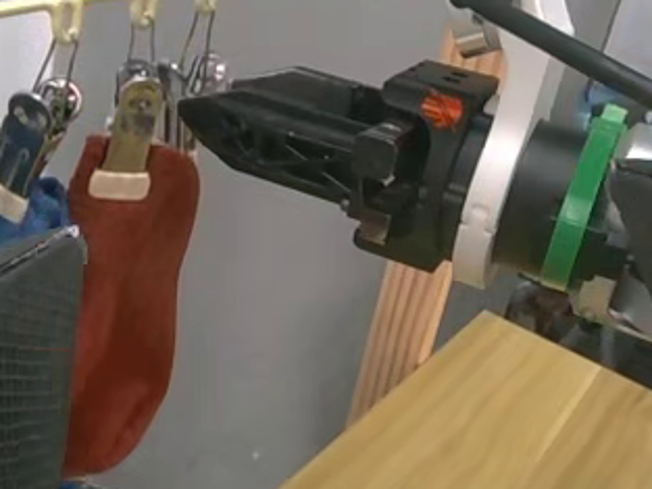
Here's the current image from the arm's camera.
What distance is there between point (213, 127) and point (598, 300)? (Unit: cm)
Approximately 13.0 cm.

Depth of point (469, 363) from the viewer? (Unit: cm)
About 58.8 cm from the camera.

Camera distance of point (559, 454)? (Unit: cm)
52.1 cm or so.

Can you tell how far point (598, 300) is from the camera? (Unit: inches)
Somewhere near 9.7 in.

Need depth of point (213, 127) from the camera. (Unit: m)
Roughly 0.269 m.

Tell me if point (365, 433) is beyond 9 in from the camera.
yes

